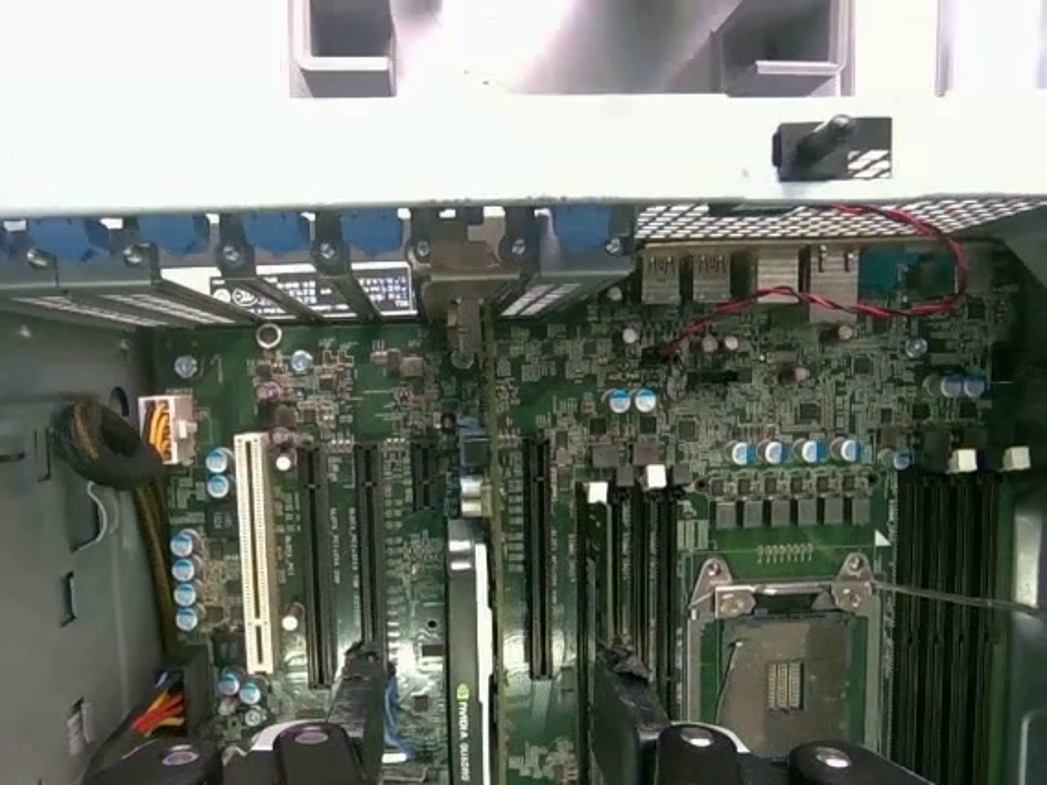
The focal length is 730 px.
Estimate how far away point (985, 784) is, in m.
0.283
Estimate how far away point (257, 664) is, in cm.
25.9
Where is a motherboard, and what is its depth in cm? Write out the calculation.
Position in the image: (553, 498)
Edge pixels: (182, 631), (902, 510)
Apparent size = sqrt((902 - 182)**2 + (631 - 510)**2) = 730 px
Real size ~ 27.4 cm
Distance from the camera = focal length * real size / apparent size = 730 * 27.4 / 730 = 27.4 cm
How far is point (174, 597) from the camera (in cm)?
26.9
